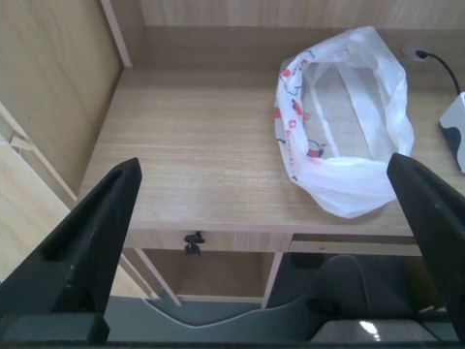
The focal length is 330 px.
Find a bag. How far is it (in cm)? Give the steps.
Pixel: (344, 126)
Edges: (275, 133), (406, 116)
Apparent size = sqrt((406 - 275)^2 + (133 - 116)^2) = 132 px
Actual size: about 19.5 cm
Depth = focal length * actual size / apparent size = 330 * 19.5 / 132 = 48.8 cm
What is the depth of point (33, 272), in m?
0.078
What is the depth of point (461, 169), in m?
0.470
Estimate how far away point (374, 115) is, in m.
0.529
